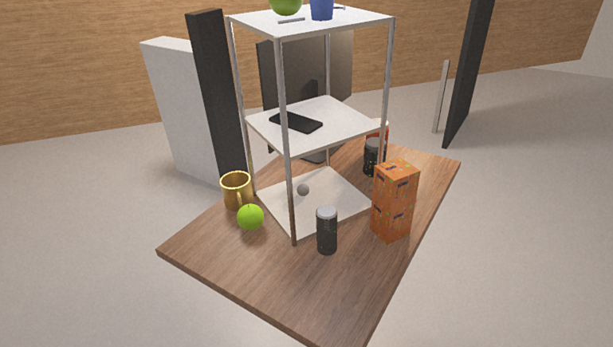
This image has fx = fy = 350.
please estimate depth for the mug located at (237,194) Answer: ~40.2 in
I need to know if the surface at (374,233) is closer than 59 in to the camera. Answer: Yes
Report the depth value at the jar located at (371,155). Answer: ~44.8 in
How much farther from the camera is the surface at (539,203) than the phone located at (298,123)? Answer: ~55.3 in
Which sits in front relative to the camera, the surface at (56,234) or the surface at (284,222)? Answer: The surface at (284,222)
